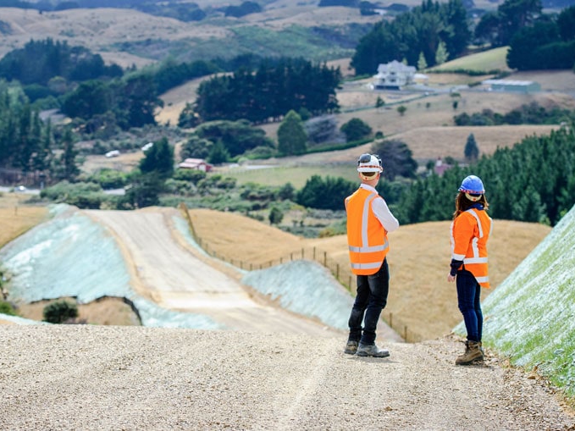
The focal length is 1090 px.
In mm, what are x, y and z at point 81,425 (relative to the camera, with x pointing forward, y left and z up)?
(11516, 2177, -2222)

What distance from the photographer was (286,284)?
5672 centimetres

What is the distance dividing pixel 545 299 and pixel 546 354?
2.76 m

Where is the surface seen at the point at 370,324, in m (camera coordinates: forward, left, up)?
(16.62, -1.27, -1.67)

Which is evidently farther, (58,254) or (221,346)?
(58,254)

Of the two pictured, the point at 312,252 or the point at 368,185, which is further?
the point at 312,252

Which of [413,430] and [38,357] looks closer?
[413,430]

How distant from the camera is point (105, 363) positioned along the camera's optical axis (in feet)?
48.2

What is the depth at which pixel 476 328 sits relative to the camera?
16.4 meters

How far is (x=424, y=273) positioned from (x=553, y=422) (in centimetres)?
4022

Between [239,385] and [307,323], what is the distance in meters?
34.7

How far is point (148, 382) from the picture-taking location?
536 inches

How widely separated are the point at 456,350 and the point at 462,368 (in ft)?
8.13

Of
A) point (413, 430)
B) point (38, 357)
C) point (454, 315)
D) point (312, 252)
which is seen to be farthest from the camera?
point (312, 252)

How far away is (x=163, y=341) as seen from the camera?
16976 millimetres

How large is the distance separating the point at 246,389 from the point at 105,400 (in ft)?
5.75

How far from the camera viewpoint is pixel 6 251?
255 ft

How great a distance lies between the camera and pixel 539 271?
20778mm

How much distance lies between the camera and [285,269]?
5863cm

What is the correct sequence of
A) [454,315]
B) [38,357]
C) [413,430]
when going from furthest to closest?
[454,315] > [38,357] > [413,430]

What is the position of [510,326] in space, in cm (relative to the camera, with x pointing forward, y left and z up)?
(1797, -368, -183)

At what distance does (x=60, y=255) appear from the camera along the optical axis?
2894 inches

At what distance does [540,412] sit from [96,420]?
16.5 ft
